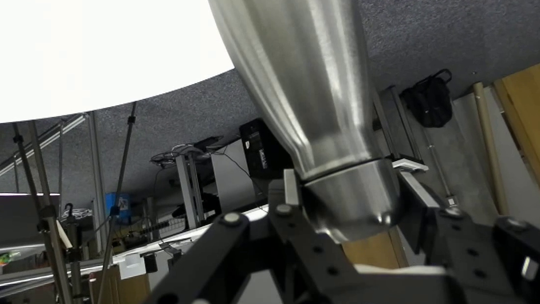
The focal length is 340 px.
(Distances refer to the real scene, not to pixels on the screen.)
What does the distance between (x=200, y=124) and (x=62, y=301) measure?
1630 millimetres

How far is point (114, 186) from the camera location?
11.167 ft

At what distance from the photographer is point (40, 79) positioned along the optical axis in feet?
1.456

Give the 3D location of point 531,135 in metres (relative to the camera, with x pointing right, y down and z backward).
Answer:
(2.337, -0.150, -2.979)

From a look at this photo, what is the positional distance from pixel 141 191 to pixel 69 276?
2938 mm

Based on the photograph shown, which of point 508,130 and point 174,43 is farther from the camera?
point 508,130

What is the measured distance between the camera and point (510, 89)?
3083 millimetres

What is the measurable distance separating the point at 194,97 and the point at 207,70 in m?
1.654

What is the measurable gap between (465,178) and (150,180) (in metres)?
3.065

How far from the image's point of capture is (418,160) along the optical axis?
2.298 meters

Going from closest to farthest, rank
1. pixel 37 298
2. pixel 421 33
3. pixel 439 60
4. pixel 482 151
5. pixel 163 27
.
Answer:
pixel 163 27, pixel 421 33, pixel 439 60, pixel 482 151, pixel 37 298

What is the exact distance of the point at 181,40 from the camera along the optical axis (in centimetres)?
43.7

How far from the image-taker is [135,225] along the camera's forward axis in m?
4.539

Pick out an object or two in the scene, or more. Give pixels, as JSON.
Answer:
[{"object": "flask", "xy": [299, 68]}]

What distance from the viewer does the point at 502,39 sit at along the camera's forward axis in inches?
93.14

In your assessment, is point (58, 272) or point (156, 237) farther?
point (156, 237)

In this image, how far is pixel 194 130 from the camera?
2605mm

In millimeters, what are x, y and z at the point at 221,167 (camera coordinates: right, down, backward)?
(-441, 142, -3047)
